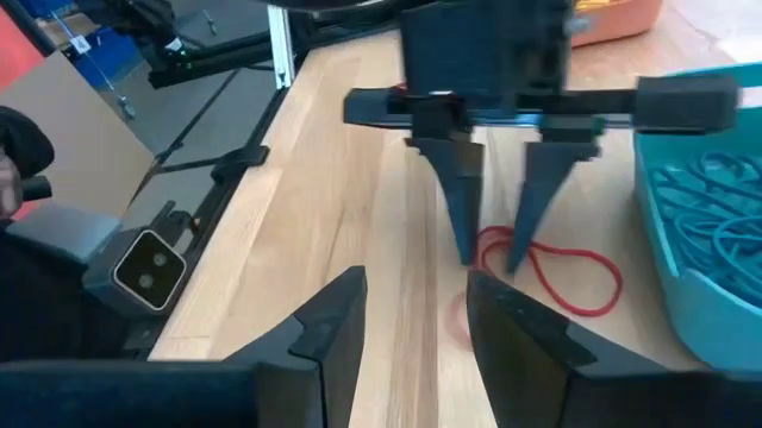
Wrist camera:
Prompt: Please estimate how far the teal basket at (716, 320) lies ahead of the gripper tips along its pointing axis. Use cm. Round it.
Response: 2 centimetres

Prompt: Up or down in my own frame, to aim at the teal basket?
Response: down

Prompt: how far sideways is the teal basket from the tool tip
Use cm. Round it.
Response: right 11 centimetres

